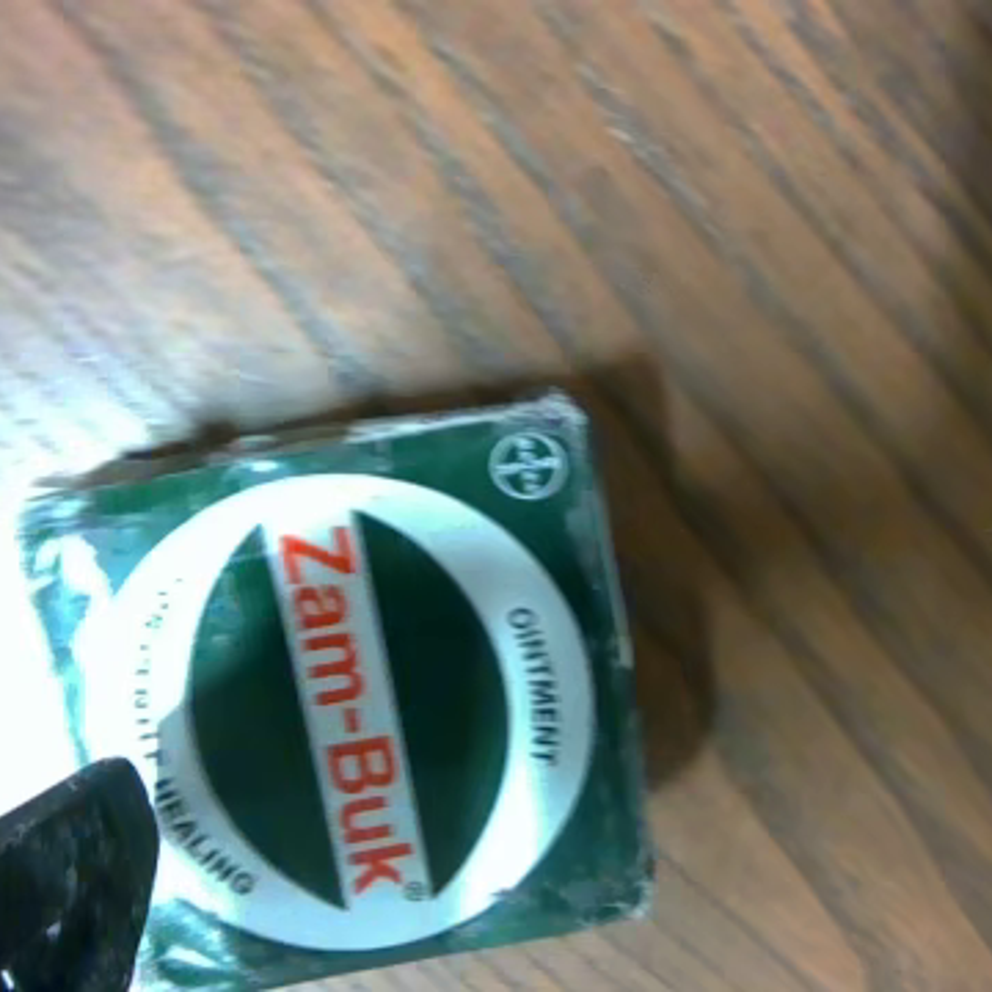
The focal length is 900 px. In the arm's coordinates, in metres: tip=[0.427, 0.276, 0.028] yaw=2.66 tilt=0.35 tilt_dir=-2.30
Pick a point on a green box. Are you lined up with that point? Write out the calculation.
Green box: pixel (332, 604)
Going straight down, the gripper lands at: (577, 791)
Error right in the image ≈ -0.027 m
Error up in the image ≈ 0.022 m
Image right, in the arm's axes = (cos(yaw), sin(yaw)) = (cos(2.66), sin(2.66)) = (-0.886, 0.463)
Image up, in the arm's axes = (-sin(yaw), cos(yaw)) = (-0.463, -0.886)
Move = error right × image right + error up × image up = -0.027 × (-0.886, 0.463) + 0.022 × (-0.463, -0.886) = (0.014, -0.032) m
Target = tip + move = (0.427, 0.276) + (0.014, -0.032) = (0.441, 0.244) m
Length of the move = √(0.014² + (-0.032)²) = 0.035 m
Lined up (within 0.02 m)? 0.035 ≥ 0.02, so no
